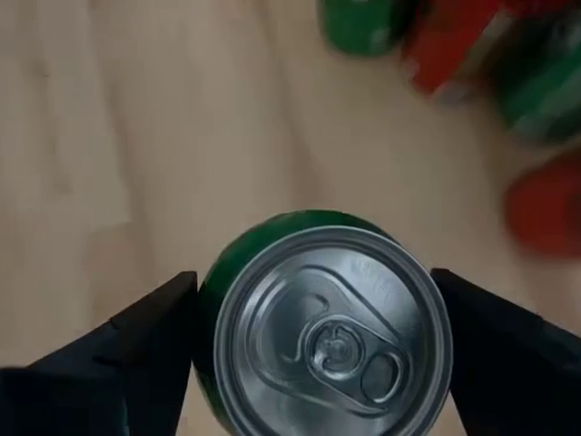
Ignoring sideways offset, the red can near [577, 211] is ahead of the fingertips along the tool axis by 0.090 meters.
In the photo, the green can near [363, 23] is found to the right of the gripper.
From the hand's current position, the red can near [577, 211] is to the right.
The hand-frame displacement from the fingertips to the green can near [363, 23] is 0.049 meters to the right, 0.085 meters up and 0.184 meters forward.
